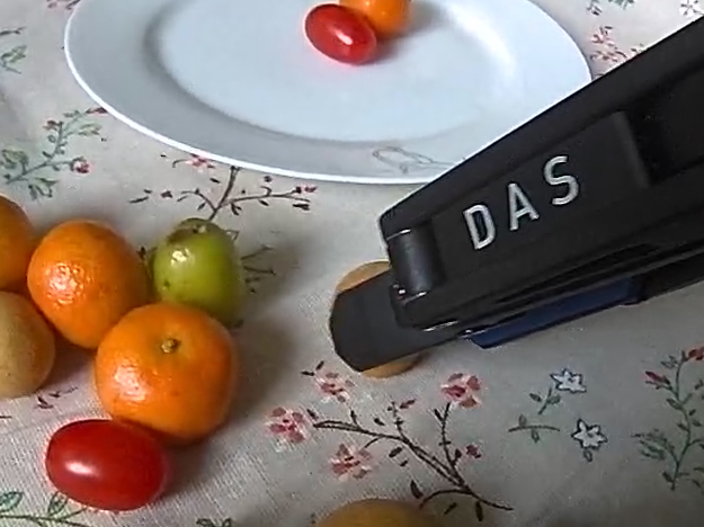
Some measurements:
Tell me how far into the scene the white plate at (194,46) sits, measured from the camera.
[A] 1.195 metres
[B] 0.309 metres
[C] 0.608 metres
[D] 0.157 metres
B
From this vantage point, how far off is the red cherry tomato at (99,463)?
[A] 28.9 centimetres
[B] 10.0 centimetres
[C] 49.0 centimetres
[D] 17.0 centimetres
D
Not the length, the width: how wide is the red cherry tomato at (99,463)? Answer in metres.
0.027 metres.
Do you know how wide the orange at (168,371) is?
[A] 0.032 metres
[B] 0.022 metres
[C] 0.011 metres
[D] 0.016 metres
A
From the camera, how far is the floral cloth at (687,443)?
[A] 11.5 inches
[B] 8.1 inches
B
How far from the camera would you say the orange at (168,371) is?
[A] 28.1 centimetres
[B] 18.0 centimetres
B
